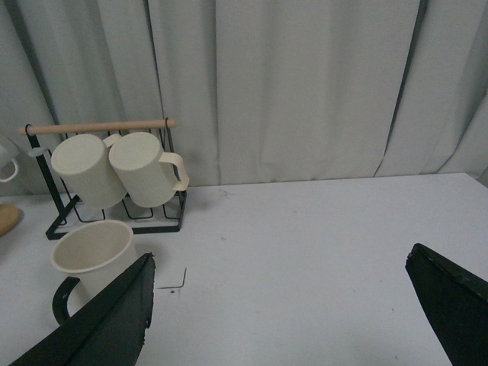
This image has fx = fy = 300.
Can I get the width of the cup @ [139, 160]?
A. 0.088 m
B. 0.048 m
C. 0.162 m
A
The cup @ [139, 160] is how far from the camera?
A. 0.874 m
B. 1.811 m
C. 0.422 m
C
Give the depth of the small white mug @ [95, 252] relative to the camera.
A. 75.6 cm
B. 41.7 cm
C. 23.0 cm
B
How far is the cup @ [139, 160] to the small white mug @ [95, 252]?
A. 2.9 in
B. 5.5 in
B
